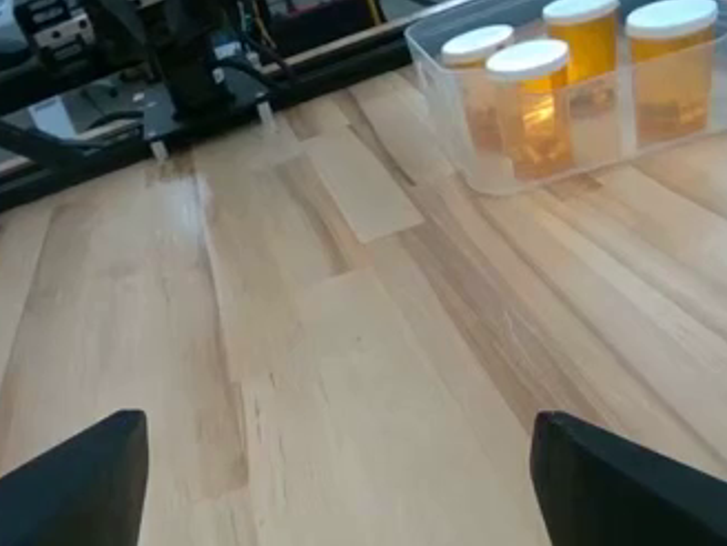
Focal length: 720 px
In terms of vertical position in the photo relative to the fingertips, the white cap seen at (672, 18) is further up.
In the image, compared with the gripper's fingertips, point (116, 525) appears lower.
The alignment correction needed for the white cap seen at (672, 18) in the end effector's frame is 8.0 inches to the right and 2.8 inches up.
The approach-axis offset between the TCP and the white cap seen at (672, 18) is 12.9 inches.
